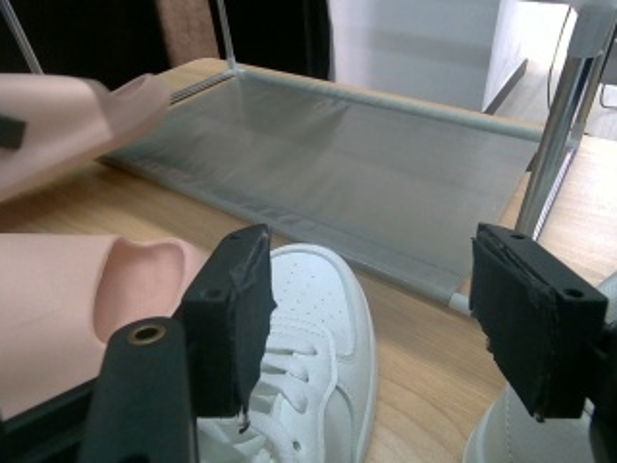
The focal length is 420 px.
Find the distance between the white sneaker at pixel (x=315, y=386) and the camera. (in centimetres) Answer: 15.7cm
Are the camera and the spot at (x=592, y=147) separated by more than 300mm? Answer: Yes
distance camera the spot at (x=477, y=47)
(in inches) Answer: 61.5in
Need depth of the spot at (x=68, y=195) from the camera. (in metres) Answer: 0.413m
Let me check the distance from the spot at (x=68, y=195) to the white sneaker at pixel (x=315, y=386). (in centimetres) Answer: 35.7cm
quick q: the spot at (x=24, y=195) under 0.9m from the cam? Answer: Yes
